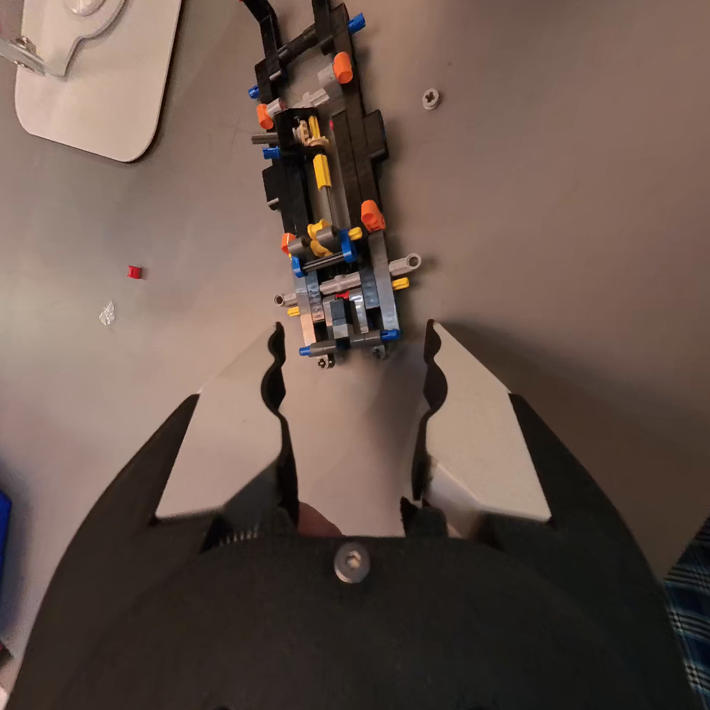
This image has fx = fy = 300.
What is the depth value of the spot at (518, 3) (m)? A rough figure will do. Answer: 0.13 metres.
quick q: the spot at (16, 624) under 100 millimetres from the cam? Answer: No.
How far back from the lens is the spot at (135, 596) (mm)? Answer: 48 millimetres.
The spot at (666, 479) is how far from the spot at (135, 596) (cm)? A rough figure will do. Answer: 18 centimetres.
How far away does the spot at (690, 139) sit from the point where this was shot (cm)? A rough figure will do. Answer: 11 centimetres.
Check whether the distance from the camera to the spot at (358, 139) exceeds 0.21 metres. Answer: No.
